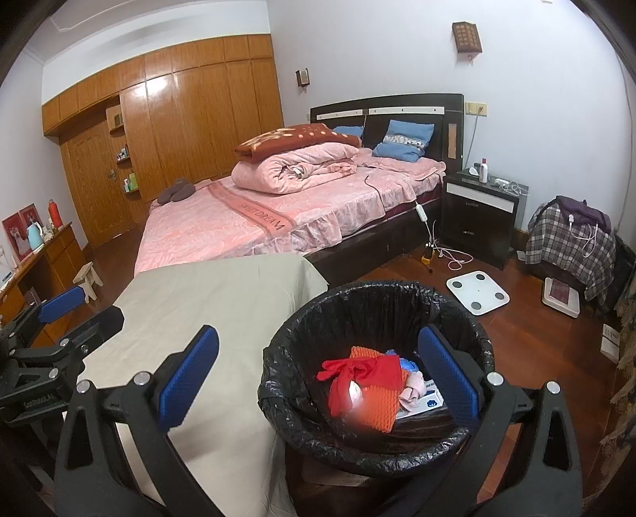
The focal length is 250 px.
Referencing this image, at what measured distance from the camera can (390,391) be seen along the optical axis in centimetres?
35.5

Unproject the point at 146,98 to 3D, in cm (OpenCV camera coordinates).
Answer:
(-223.6, -211.0, 201.7)

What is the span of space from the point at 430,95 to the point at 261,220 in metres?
1.542

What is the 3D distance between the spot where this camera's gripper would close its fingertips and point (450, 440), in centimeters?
22.6

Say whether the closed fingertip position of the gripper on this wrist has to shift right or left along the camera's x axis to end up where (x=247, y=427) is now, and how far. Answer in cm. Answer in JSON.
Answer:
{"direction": "left", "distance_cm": 9.7}

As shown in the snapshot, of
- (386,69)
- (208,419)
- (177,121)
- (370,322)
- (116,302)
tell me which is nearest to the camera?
(208,419)

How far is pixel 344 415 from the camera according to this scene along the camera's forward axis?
33.2cm

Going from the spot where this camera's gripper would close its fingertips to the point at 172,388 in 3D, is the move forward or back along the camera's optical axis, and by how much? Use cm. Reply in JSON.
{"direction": "back", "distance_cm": 6.4}

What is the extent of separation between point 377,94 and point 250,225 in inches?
69.36

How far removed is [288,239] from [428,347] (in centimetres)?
94.8

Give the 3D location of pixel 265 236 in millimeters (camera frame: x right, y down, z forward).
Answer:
(-215, -97, 956)

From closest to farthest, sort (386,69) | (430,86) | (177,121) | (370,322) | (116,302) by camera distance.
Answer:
(370,322) < (116,302) < (430,86) < (386,69) < (177,121)

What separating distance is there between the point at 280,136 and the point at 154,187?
95.79 inches

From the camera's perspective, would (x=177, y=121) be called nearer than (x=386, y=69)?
No

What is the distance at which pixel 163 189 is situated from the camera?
2.720 meters

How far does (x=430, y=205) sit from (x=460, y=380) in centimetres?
154.6

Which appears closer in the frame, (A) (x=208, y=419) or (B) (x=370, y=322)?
(A) (x=208, y=419)

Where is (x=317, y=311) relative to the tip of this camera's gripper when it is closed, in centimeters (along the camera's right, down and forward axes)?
(-0.5, 5.2, 28.9)

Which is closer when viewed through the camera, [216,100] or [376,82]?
[376,82]

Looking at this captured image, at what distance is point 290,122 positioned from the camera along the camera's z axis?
3127mm

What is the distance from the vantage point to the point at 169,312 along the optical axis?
19.01 inches

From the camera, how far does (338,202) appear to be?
1.128m

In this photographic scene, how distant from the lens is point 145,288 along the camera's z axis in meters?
0.578

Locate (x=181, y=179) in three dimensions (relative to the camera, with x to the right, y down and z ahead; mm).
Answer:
(-1228, -725, 1846)

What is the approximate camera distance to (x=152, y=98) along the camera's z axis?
205.8 centimetres

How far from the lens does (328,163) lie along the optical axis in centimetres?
139.6

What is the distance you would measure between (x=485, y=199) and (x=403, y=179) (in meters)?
0.509
